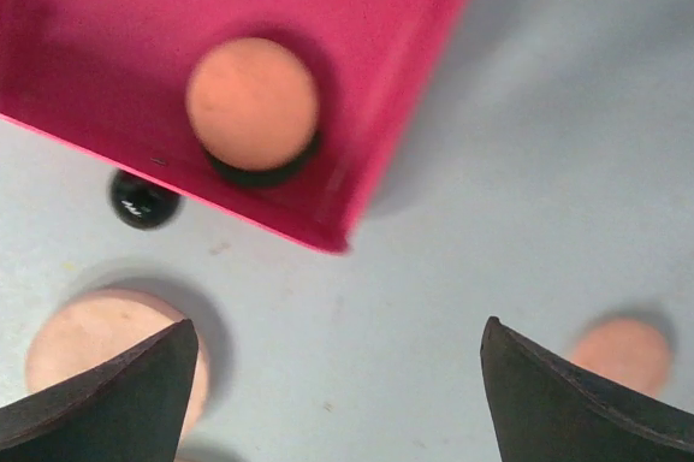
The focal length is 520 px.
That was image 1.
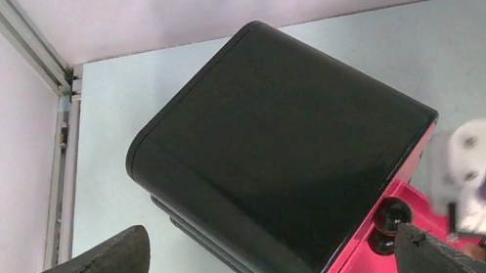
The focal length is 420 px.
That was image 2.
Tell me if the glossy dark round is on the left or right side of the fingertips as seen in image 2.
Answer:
Right.
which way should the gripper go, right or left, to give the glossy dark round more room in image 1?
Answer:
Right.
